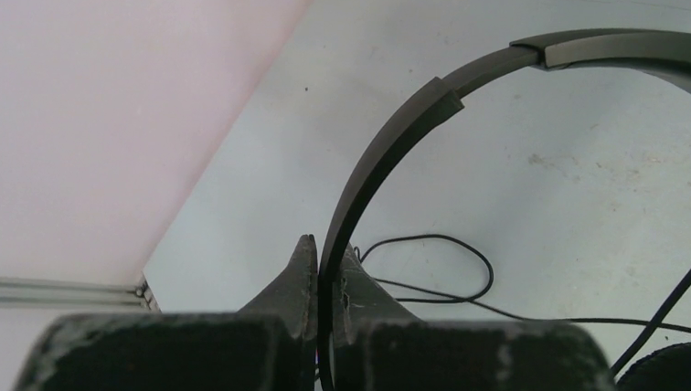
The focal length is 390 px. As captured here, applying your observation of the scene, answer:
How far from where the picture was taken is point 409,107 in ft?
0.304

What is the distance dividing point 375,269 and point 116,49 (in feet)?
1.408

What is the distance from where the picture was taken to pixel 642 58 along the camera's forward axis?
91 mm

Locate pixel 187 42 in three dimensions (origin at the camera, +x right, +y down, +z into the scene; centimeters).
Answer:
(-22.3, -21.6, 54.7)

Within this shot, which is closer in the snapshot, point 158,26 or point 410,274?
point 410,274

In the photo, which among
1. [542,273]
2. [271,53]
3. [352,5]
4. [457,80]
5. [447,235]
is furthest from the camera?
[271,53]

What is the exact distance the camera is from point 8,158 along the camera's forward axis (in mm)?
482

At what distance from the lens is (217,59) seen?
58.7 cm

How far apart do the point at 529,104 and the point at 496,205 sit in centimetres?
10.7

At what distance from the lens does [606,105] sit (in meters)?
0.360

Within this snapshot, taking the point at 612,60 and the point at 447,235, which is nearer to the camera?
the point at 612,60

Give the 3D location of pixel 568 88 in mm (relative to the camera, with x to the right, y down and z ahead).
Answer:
(214, -103, 381)

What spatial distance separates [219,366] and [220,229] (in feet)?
1.989

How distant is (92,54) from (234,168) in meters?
0.242

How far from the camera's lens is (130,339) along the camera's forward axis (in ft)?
0.106

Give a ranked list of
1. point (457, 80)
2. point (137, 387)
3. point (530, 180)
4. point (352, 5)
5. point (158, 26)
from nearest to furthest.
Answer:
point (137, 387) < point (457, 80) < point (530, 180) < point (158, 26) < point (352, 5)

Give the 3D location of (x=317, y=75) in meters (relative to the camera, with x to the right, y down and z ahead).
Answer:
(-0.041, -0.176, 0.575)

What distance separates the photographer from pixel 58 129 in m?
0.501

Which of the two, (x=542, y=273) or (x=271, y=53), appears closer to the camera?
(x=542, y=273)

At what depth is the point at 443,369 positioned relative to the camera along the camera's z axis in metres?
0.032

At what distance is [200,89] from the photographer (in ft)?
1.953

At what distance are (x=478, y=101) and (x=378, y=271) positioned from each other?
21.5cm

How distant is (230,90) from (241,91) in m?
0.019
